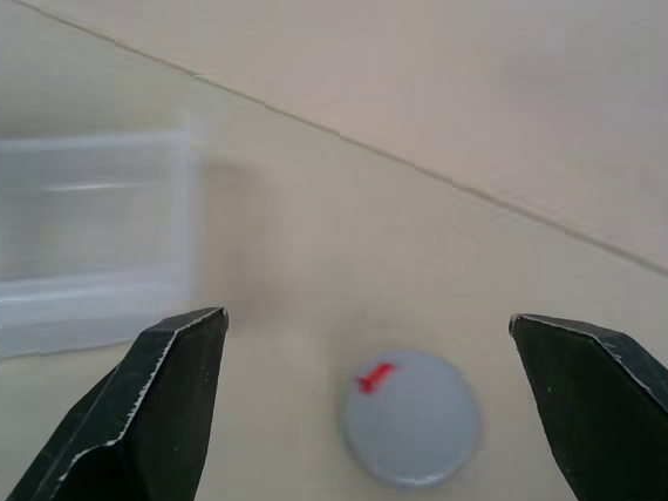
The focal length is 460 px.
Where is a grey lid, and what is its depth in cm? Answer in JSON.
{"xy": [410, 414], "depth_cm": 15.8}
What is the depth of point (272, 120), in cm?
25.2
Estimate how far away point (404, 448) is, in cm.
15.1
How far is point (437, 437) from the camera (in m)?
0.15
